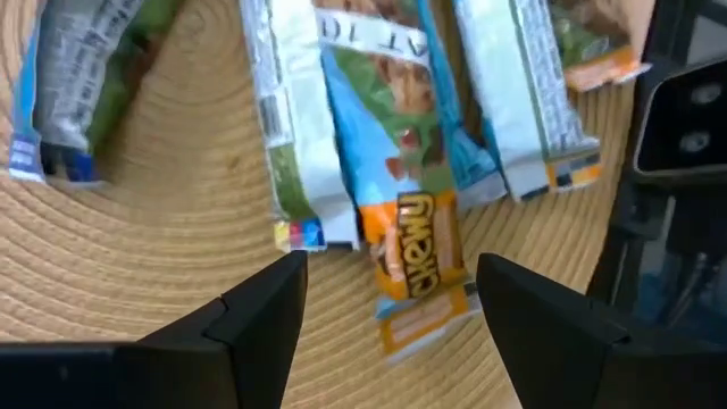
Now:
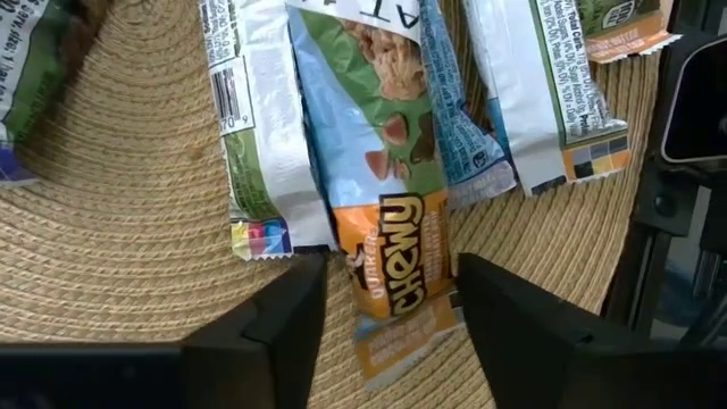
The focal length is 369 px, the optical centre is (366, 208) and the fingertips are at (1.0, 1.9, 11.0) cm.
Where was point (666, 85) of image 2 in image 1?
[640, 108]
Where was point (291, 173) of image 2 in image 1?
[324, 179]
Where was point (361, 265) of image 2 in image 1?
[383, 254]
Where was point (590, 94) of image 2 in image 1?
[567, 117]
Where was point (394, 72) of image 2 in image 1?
[407, 92]
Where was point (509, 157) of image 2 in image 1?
[500, 169]
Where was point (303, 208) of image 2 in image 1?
[335, 208]
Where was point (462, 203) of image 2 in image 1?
[461, 207]
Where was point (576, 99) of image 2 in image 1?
[556, 121]
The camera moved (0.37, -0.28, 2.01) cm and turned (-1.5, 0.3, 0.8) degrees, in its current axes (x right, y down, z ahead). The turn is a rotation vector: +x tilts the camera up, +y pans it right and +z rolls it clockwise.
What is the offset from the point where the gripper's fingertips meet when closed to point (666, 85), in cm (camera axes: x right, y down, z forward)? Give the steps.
Match in image 1: (640, 108)
Lens distortion: small
Without the rotation = (640, 108) rotated by (1.5, -0.3, -0.8) degrees = (638, 94)
Parallax in x = 638 - 666 = -28 px
Pixels from centre = 638 - 366 = 272 px
Depth = (focal length * move right - pixels from centre * move ahead) / parallax = (369 * 0.37 - 272 * 2.01) / (-28) = (136.53 - 546.72) / (-28) = -410.19 / (-28) = 14.6 cm
Right of the camera = (x - centre x) * depth / focal length = (666 - 366) * 14.6 / 369 = 11.9 cm
Down from the camera = (y - centre y) * depth / focal length = (85 - 208) * 14.6 / 369 = -4.9 cm
Offset = (right, down, depth) - fingertips = (11.9, -4.9, 14.6) - (1.0, 1.9, 11.0) = (10.9, -6.8, 3.6) cm
Between the fingers? no
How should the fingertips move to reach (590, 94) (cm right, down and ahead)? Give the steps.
Match in image 1: (567, 117)
Lens distortion: small
Without the rotation = (567, 117) rotated by (1.5, -0.3, -0.8) degrees = (565, 104)
Parallax in x = 565 - 590 = -25 px
Pixels from centre = 565 - 366 = 199 px
Depth = (focal length * move right - pixels from centre * move ahead) / parallax = (369 * 0.37 - 199 * 2.01) / (-25) = (136.53 - 399.99) / (-25) = -263.46 / (-25) = 10.5 cm
Right of the camera = (x - centre x) * depth / focal length = (590 - 366) * 10.5 / 369 = 6.4 cm
Down from the camera = (y - centre y) * depth / focal length = (94 - 208) * 10.5 / 369 = -3.2 cm
Offset = (right, down, depth) - fingertips = (6.4, -3.2, 10.5) - (1.0, 1.9, 11.0) = (5.4, -5.1, -0.5) cm
Between the fingers? no
